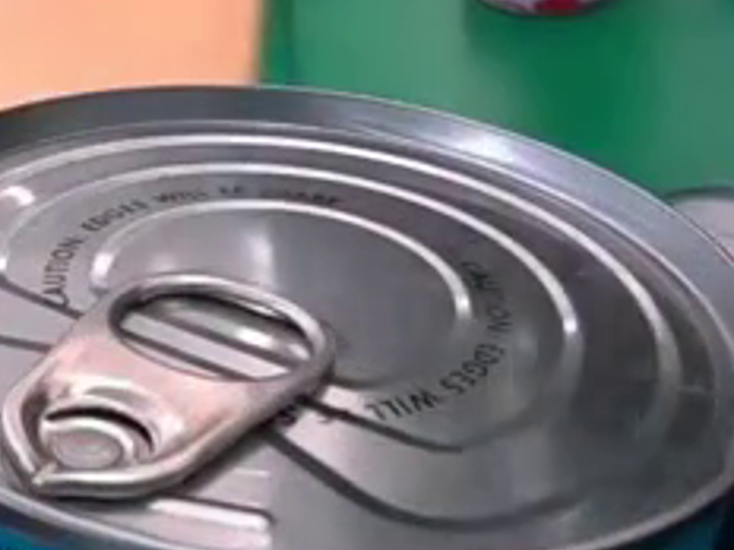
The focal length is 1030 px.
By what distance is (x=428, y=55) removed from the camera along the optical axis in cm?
53.1

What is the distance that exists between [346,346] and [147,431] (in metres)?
0.018

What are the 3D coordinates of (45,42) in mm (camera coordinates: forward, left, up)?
(313, 102, 74)

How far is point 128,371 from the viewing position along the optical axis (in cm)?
7.6

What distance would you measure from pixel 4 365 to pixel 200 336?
16 mm

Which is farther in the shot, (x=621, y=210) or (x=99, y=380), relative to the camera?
(x=621, y=210)

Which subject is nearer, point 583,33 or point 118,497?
point 118,497

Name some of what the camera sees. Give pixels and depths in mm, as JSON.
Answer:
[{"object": "blue-sided tin", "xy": [302, 475], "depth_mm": 71}]

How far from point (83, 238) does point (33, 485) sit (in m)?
0.030

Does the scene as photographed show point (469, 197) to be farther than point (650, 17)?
No

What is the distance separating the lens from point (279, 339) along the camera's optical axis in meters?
0.083

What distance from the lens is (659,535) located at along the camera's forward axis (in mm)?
72

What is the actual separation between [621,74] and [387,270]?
0.445 meters

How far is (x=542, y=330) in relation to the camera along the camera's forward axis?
0.086 metres

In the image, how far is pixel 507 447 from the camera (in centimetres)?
7.6

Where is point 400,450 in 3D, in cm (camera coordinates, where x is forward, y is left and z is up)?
(7.4, -0.2, -1.2)

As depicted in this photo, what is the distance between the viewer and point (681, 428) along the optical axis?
0.080 meters

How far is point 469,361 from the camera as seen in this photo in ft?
0.269
